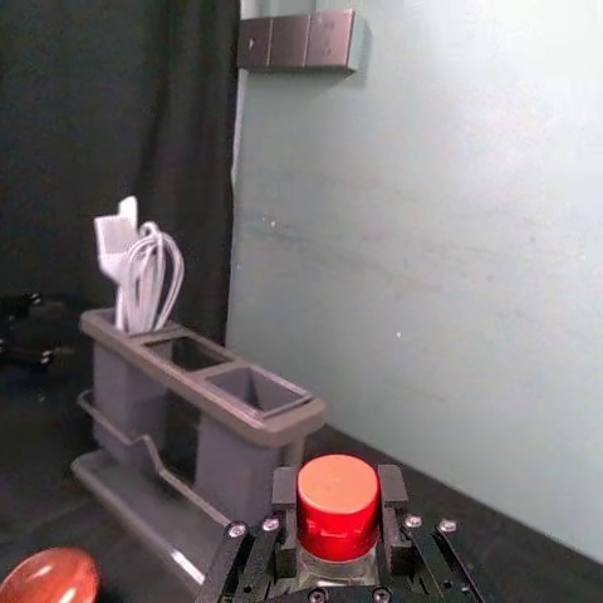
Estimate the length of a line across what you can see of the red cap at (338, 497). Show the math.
Physical size ≈ 3.0 cm
Opposite edges: (338, 454), (338, 562)
Size in the image = 562 - 454 = 108 px
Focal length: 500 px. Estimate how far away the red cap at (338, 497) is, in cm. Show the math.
Depth = focal length · physical size / size in the image = 500 · 3.0 / 108 = 13.9 cm
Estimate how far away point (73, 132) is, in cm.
87.4
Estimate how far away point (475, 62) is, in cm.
72.8
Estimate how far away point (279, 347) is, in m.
1.063
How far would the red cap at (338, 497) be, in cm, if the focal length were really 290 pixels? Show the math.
Depth = focal length · physical size / size in the image = 290 · 3.0 / 108 = 8.1 cm
